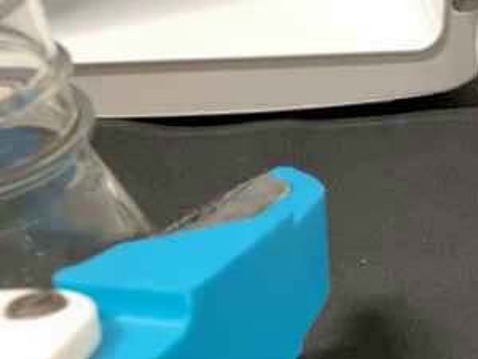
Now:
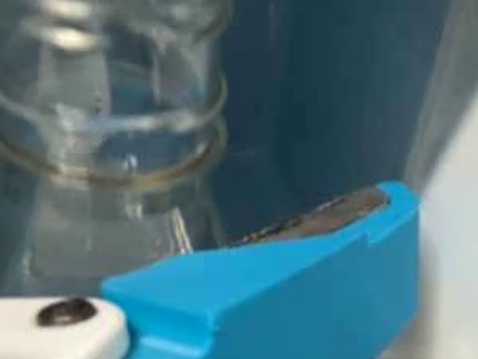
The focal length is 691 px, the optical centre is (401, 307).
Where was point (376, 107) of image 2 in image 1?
out of view
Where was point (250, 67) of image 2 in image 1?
out of view
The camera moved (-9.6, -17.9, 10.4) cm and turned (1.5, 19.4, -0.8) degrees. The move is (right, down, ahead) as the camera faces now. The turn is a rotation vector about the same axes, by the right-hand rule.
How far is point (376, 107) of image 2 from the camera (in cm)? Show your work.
In image 1: out of view, so can't triangulate
Estimated depth ~ 19.9 cm
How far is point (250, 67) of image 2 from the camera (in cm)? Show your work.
In image 1: out of view, so can't triangulate
Estimated depth ~ 26.3 cm
